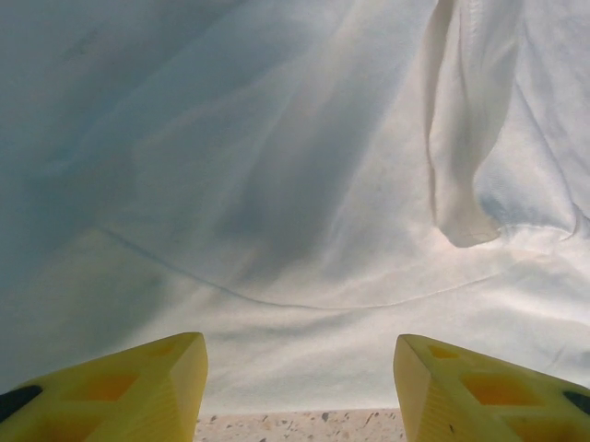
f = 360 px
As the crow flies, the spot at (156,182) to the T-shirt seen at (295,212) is five centimetres.
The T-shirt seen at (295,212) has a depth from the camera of thirteen centimetres.
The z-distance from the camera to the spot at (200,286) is twelve centimetres.
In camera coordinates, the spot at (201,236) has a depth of twelve centimetres.
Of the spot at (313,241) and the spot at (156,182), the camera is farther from the spot at (313,241).
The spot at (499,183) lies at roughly seventeen centimetres from the camera.
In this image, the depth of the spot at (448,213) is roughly sixteen centimetres.
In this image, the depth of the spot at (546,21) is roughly eighteen centimetres.
